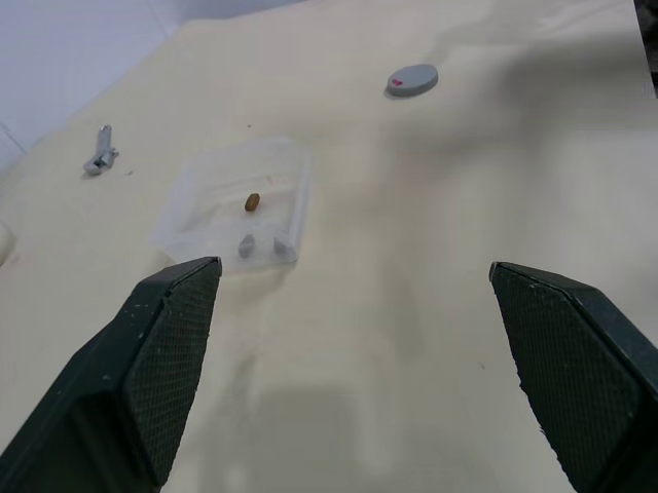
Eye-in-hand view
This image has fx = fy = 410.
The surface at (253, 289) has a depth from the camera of 27.1 cm.
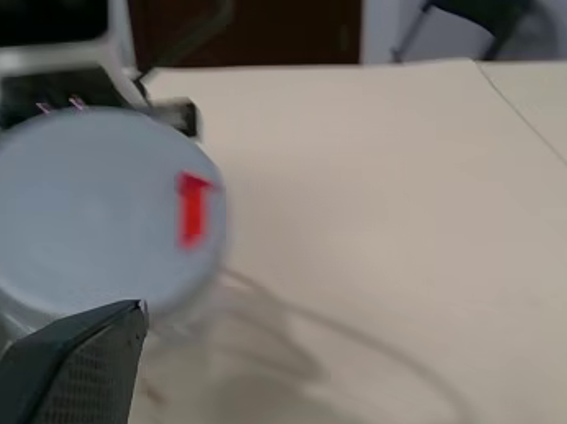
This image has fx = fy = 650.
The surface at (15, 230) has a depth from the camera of 12.4 cm.
